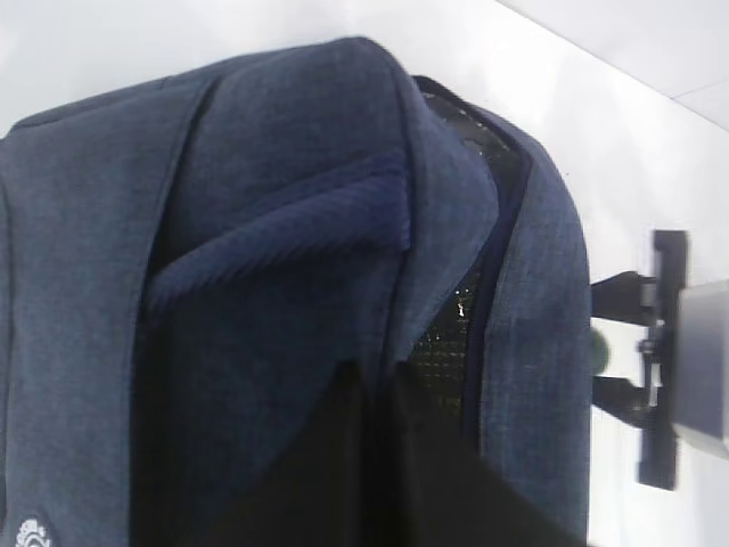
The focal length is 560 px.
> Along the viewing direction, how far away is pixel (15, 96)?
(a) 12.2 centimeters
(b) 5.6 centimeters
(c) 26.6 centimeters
(c)
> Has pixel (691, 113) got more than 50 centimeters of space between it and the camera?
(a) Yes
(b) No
(a)
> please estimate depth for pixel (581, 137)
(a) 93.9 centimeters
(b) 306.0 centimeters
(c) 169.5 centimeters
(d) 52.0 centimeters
(d)
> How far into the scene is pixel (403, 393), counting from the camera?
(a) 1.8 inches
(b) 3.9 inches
(b)
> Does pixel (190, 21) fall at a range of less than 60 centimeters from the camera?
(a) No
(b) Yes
(b)
